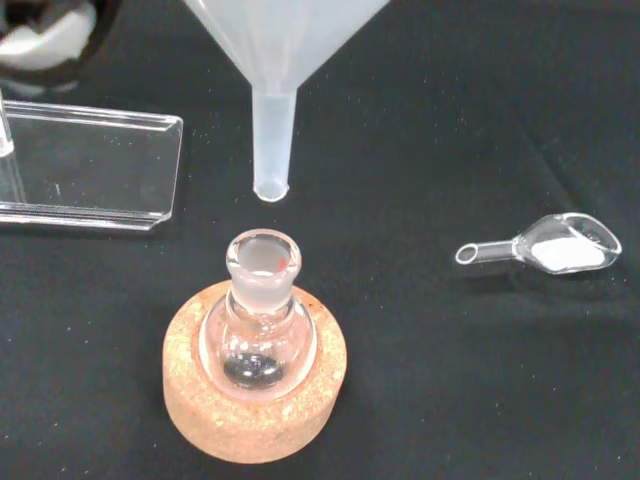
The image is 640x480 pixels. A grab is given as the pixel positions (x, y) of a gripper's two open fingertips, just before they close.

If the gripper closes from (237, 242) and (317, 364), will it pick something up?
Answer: Yes

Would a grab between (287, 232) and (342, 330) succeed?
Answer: No

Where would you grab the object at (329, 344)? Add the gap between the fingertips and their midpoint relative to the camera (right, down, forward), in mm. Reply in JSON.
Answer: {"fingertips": [[175, 310], [336, 301]], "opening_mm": 63, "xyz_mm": [-25, 25, 238]}

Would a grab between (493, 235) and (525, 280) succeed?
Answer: Yes

